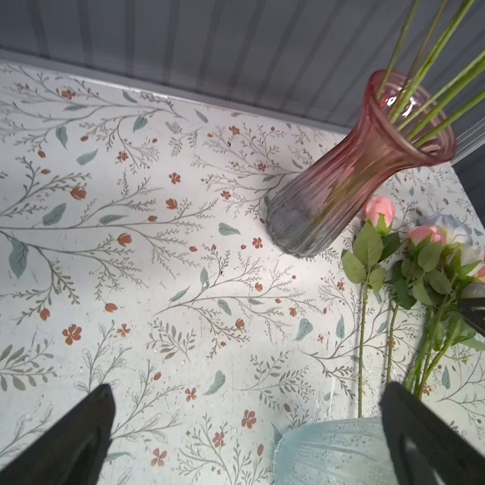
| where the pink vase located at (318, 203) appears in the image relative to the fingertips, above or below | Above |
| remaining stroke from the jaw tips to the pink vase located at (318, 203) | 23.9 cm |
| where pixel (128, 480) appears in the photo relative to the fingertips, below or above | Below |
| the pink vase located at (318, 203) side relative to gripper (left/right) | Right |
